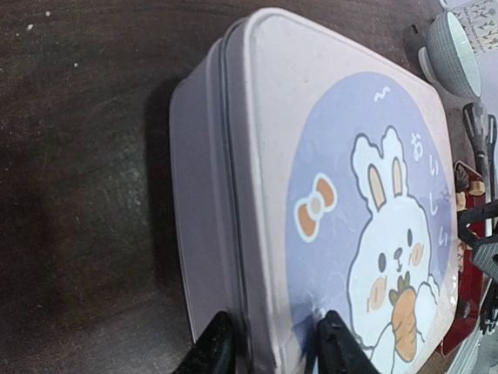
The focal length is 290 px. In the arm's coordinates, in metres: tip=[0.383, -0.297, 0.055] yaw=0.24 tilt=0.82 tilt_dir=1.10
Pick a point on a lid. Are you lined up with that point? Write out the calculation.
Lid: pixel (340, 147)
Where the gripper would land, going straight down: (275, 325)
Gap right in the image ~ 0.022 m
Gap up in the image ~ 0.064 m
Image right, in the arm's axes = (cos(yaw), sin(yaw)) = (cos(0.24), sin(0.24)) = (0.971, 0.238)
Image up, in the arm's axes = (-sin(yaw), cos(yaw)) = (-0.238, 0.971)
Move = gap right * image right + gap up * image up = 0.022 * (0.971, 0.238) + 0.064 * (-0.238, 0.971) = (0.006, 0.067) m
Target = tip + move = (0.383, -0.297) + (0.006, 0.067) = (0.389, -0.230) m
Distance to move = sqrt(0.006**2 + 0.067**2) = 0.067 m
Lined up (within 0.02 m)? 0.067 >= 0.02, so no
